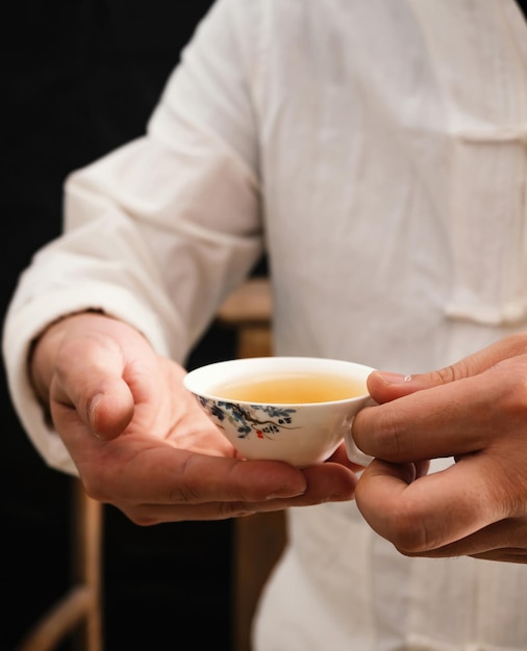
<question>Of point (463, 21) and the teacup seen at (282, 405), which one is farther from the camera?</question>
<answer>point (463, 21)</answer>
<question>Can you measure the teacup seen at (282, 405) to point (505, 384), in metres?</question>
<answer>roughly 0.094 metres</answer>
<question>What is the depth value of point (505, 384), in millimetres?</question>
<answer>roughly 454 millimetres</answer>
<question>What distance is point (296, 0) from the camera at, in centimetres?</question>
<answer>roughly 72.1 centimetres</answer>
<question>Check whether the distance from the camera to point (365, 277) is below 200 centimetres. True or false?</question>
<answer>true</answer>
